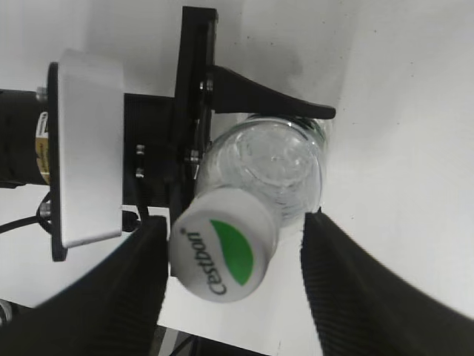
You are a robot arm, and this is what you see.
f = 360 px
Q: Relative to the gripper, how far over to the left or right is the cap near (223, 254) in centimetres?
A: left 0.4 centimetres
